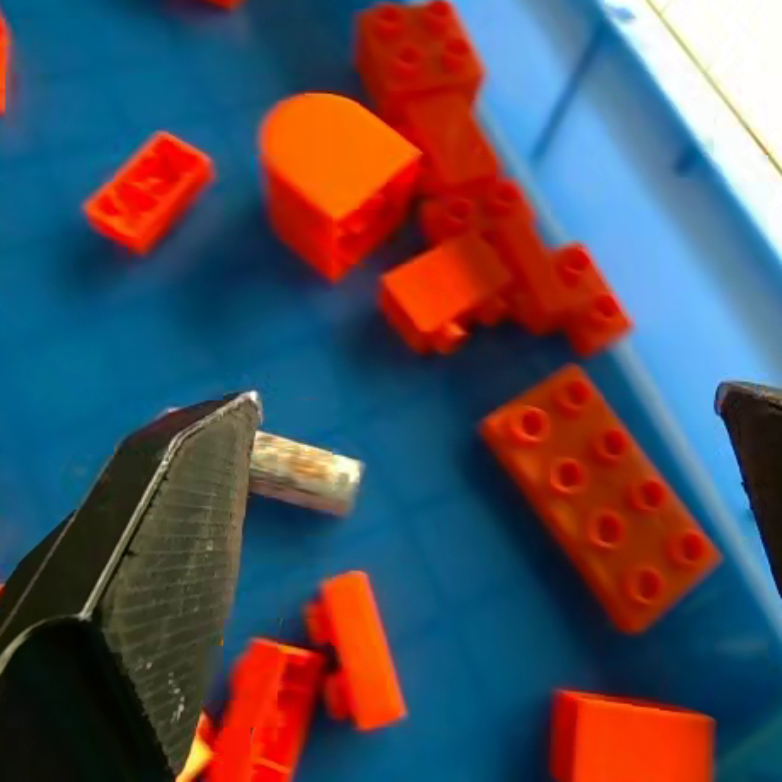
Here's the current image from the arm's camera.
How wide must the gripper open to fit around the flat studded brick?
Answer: ~0.030 m
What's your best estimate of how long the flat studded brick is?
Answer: ~0.058 m
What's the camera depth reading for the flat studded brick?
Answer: ~0.158 m
